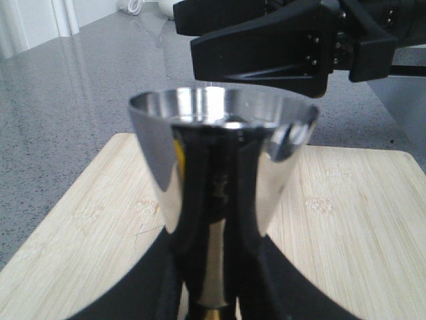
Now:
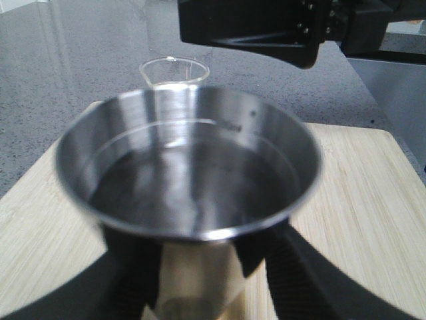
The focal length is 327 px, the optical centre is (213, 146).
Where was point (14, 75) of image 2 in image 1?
[40, 109]
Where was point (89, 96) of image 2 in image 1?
[111, 127]
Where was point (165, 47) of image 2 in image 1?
[181, 75]
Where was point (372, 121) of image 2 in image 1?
[391, 141]
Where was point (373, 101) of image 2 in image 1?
[392, 119]
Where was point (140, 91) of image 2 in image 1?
moved
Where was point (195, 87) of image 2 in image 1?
moved
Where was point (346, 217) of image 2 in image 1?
[369, 245]
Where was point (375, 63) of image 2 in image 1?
[392, 78]
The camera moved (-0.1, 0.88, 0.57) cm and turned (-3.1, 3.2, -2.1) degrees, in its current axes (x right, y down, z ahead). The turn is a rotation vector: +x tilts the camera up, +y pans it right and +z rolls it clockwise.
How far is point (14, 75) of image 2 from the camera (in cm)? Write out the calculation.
Match in image 1: (40, 109)
Lens distortion: small
Corrected for the turn = (40, 109) rotated by (3.1, -3.2, 2.1) degrees = (16, 83)
Disparity in y = 83 - 75 = 8 px, too small to triangulate
Estimated depth ≈ 39.3 cm
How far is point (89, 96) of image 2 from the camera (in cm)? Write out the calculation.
Match in image 1: (111, 127)
Lens distortion: small
Corrected for the turn = (111, 127) rotated by (3.1, -3.2, 2.1) degrees = (91, 104)
Disparity in y = 104 - 96 = 8 px, too small to triangulate
Estimated depth ≈ 36.1 cm
